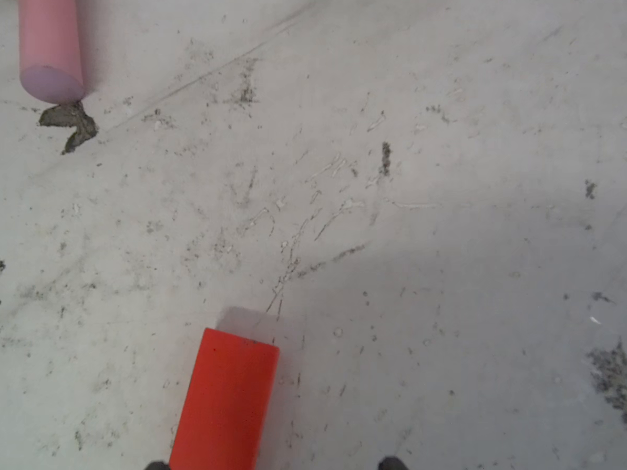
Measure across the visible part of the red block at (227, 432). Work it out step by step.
Actual size ≈ 2.9 cm
Opposite edges: (180, 420), (260, 441)
Apparent size = √((260 − 180)² + (441 − 420)²) = 83 px
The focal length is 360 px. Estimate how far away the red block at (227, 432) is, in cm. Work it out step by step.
Depth = focal length × actual size / apparent size = 360 × 2.9 / 83 = 12.6 cm
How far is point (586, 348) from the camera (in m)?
0.13
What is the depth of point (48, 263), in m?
0.16
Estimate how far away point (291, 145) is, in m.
0.16
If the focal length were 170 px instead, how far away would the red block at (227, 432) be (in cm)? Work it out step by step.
Depth = focal length × actual size / apparent size = 170 × 2.9 / 83 = 5.9 cm
